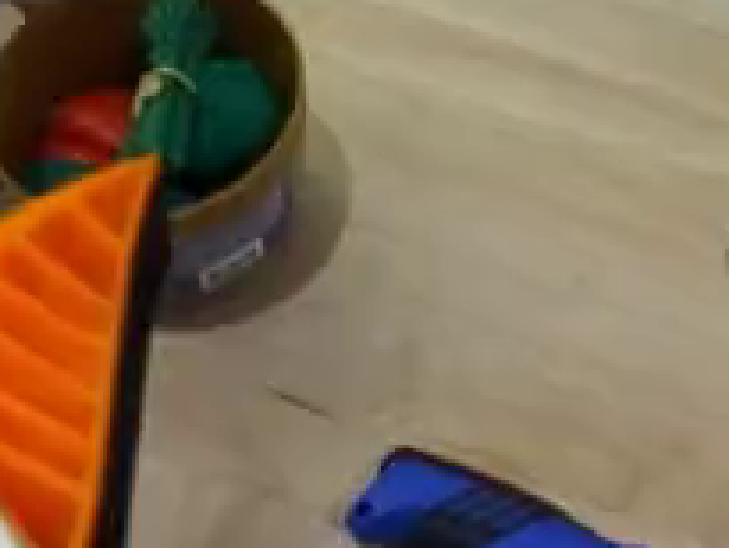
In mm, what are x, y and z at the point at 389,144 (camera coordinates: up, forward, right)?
(67, 662, 13)

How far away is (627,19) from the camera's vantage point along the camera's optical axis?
0.697 m

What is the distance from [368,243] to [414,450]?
4.82 inches

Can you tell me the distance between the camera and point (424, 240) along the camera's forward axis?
0.634 meters

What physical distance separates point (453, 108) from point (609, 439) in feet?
0.635

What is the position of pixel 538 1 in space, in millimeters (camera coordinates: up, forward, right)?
(151, 705, 97)

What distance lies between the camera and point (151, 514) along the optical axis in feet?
1.885

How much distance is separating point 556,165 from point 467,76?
2.84 inches

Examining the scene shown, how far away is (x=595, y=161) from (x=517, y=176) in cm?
4.1

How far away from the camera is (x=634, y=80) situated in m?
0.676

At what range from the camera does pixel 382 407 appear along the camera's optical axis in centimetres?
59.2

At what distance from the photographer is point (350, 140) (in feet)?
2.178

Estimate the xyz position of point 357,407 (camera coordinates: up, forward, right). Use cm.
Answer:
(-5.9, 59.3, -0.2)

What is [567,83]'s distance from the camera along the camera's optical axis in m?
0.677

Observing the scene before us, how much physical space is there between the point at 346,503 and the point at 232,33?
21.7cm

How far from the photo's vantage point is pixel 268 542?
566 mm

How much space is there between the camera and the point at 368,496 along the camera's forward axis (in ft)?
1.762
